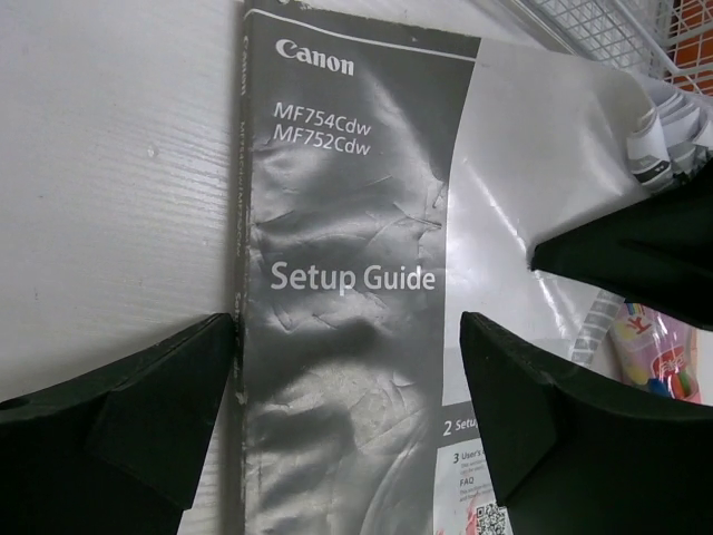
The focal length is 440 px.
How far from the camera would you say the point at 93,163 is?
0.129 metres

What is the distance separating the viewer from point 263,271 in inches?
5.76

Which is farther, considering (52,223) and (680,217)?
(680,217)

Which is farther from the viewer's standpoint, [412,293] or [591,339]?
[591,339]

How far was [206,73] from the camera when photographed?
0.146 m

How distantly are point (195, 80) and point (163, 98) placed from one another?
13mm

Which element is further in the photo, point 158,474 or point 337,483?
point 337,483

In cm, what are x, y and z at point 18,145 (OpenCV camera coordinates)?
(-9.4, -3.5, 11.9)

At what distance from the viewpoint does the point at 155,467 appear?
3.77 inches

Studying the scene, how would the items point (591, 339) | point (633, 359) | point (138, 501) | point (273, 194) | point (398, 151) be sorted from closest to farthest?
1. point (138, 501)
2. point (273, 194)
3. point (398, 151)
4. point (591, 339)
5. point (633, 359)

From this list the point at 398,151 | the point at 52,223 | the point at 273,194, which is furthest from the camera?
the point at 398,151

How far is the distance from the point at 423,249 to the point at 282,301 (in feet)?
0.209

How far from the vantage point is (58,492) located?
6.6cm

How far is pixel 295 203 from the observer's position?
0.151 m

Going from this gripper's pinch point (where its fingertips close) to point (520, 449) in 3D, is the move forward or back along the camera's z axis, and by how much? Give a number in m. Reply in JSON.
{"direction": "back", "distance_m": 0.056}

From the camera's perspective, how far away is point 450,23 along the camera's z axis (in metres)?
0.206

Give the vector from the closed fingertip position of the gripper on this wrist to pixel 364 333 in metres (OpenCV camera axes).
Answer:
(0.008, 0.007, 0.016)

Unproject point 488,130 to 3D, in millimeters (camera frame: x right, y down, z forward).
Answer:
(57, -63, 192)

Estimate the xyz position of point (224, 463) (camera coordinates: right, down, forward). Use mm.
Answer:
(-47, 66, 151)

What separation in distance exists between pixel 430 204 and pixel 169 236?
0.331ft

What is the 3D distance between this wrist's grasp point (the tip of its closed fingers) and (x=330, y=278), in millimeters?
18

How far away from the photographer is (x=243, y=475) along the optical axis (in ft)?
0.476

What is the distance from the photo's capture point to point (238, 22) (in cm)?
15.1

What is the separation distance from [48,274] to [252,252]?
0.058m

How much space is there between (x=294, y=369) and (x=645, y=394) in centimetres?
10.6

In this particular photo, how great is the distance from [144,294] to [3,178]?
48 mm

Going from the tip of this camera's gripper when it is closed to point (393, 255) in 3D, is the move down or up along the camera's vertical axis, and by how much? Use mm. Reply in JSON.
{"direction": "up", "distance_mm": 23}
